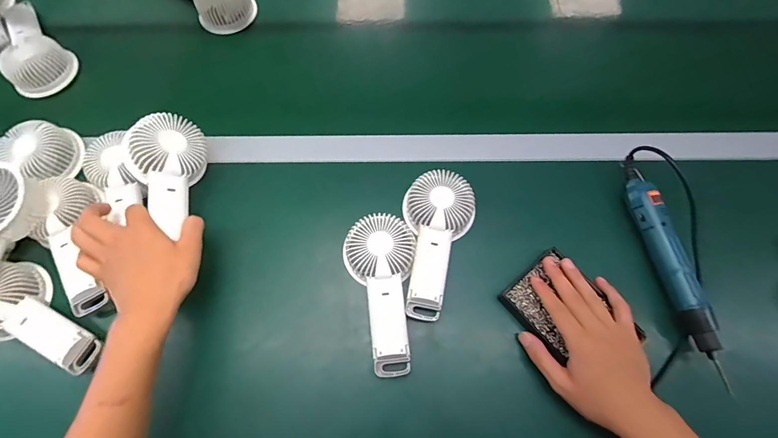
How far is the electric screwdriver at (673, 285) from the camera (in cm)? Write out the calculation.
Edge pixels: (631, 152), (732, 394)
Physical size across the view ≈ 31.2 cm
Size in the image = √((732 - 631)² + (394 - 152)²) = 262 px
Focal length ≈ 390 px
Distance from the camera = focal length × physical size / size in the image = 390 × 31.2 / 262 = 46.4 cm
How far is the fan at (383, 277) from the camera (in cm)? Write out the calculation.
Edge pixels: (379, 212), (379, 377)
Physical size across the view ≈ 18.7 cm
Size in the image = 377 - 212 = 165 px
Distance from the camera = focal length × physical size / size in the image = 390 × 18.7 / 165 = 44.2 cm
